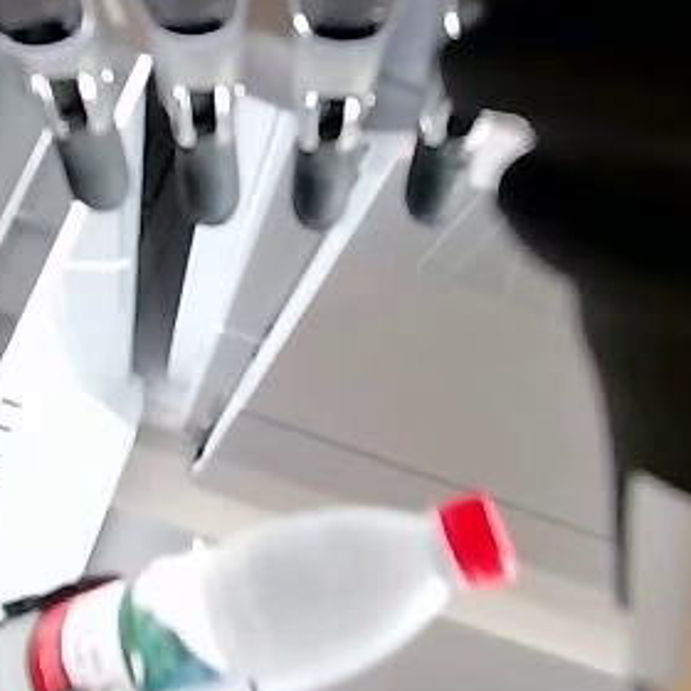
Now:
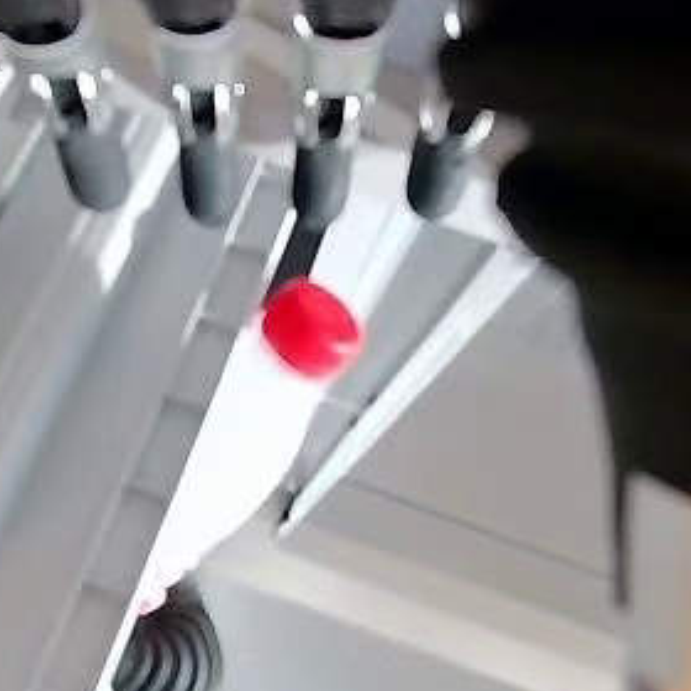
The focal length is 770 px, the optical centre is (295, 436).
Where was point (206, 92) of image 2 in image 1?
on the gripper
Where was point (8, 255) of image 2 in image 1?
out of view
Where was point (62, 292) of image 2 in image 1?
out of view
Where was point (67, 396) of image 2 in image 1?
out of view
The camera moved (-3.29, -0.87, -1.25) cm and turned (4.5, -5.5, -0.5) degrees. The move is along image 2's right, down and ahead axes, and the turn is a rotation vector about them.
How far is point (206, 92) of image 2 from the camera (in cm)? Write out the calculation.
Match in image 1: it moves with the camera, so can't triangulate
Depth ≈ 15.5 cm
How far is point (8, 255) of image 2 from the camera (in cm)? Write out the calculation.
Match in image 1: out of view, so can't triangulate
Depth ≈ 28.2 cm
